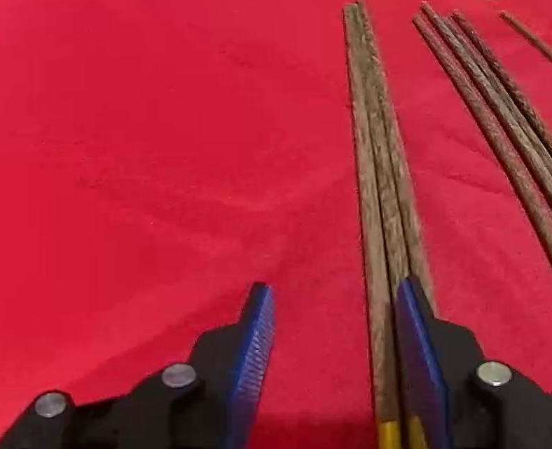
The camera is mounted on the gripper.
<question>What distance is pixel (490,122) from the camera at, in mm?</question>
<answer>182mm</answer>
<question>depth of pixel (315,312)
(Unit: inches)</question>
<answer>5.4in</answer>
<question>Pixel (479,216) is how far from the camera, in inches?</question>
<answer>6.2in</answer>
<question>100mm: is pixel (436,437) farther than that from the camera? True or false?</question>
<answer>false</answer>
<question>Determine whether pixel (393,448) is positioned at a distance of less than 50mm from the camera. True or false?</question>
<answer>false</answer>
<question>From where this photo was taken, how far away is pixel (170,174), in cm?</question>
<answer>17.1cm</answer>
